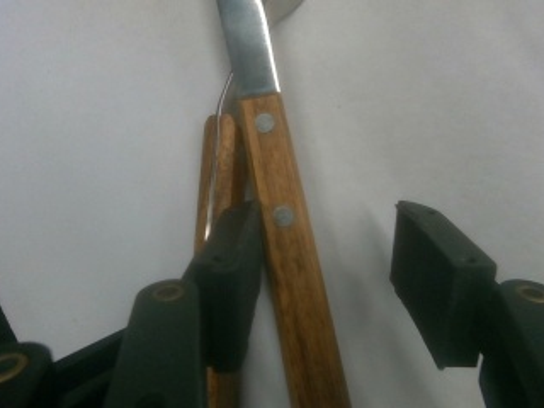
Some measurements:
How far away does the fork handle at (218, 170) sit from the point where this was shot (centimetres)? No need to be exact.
11 cm
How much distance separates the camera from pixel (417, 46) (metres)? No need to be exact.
0.13 m
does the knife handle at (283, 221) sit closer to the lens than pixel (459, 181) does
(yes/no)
yes
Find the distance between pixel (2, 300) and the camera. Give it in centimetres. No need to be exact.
12 cm
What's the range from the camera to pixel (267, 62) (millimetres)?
98 mm
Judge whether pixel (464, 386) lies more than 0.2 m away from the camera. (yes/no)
no
